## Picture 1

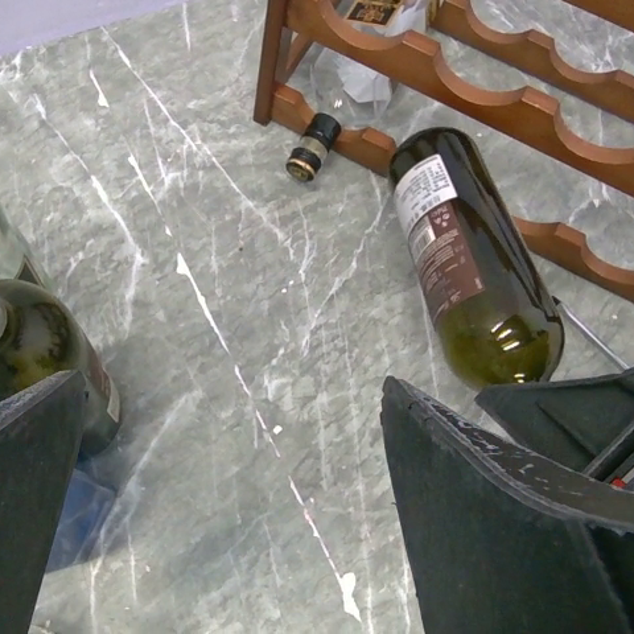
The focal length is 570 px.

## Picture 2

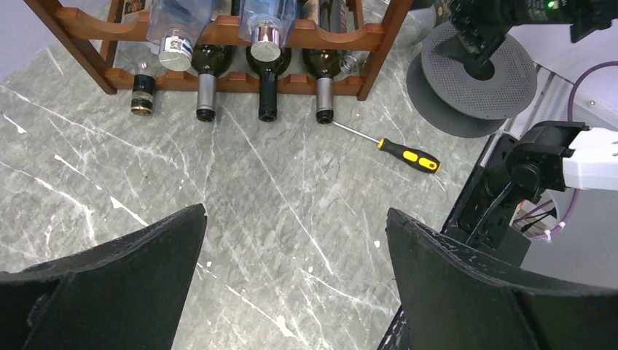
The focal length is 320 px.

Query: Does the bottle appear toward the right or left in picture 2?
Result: left
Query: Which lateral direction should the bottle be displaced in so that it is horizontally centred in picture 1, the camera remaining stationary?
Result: left
